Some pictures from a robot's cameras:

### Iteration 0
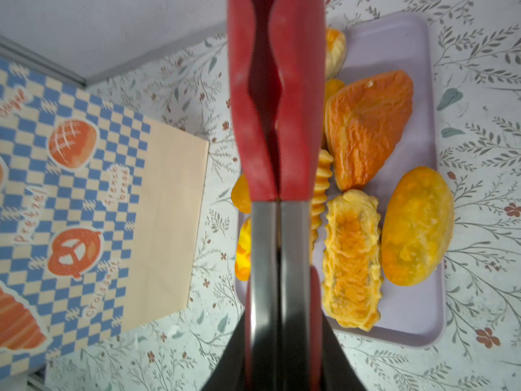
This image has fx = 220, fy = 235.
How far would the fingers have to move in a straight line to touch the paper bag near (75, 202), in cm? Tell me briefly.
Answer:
About 28.9 centimeters straight-line.

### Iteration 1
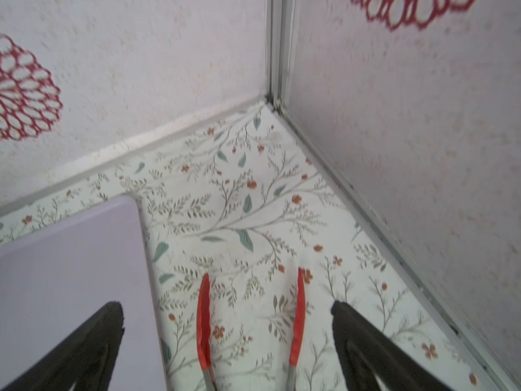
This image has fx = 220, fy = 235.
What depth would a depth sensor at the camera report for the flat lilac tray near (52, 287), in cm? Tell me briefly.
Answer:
32.1 centimeters or so.
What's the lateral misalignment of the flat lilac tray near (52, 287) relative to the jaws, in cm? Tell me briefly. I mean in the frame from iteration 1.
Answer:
Around 25.5 centimeters to the left.
